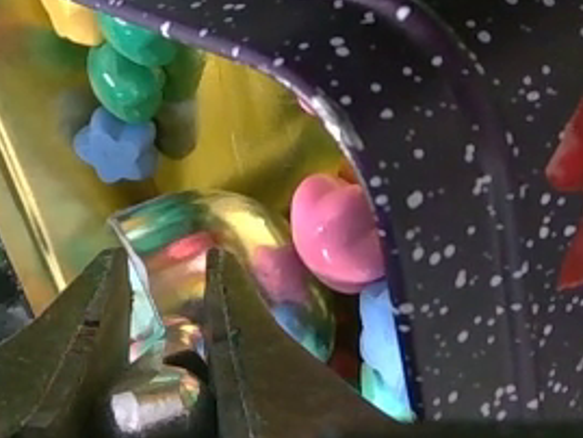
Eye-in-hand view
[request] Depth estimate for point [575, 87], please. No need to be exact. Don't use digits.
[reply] seventy-four millimetres
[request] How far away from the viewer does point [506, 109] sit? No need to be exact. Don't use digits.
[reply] seventy millimetres
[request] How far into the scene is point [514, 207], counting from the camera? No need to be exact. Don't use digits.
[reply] seventy-three millimetres
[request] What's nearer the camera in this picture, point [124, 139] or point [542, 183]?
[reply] point [542, 183]
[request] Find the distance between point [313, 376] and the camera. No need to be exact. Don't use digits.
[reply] ninety-two millimetres
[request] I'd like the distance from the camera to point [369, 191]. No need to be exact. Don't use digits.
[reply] sixty-five millimetres
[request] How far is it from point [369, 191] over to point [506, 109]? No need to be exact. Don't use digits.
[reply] fourteen millimetres
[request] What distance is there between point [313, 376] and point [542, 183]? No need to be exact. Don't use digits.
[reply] thirty-two millimetres
